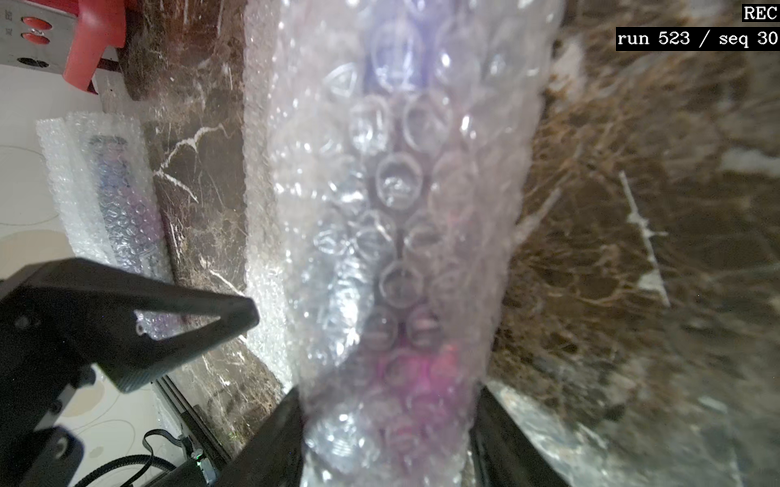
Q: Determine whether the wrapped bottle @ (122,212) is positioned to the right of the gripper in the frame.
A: nope
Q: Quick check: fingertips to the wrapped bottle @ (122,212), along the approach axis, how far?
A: about 18.8 cm
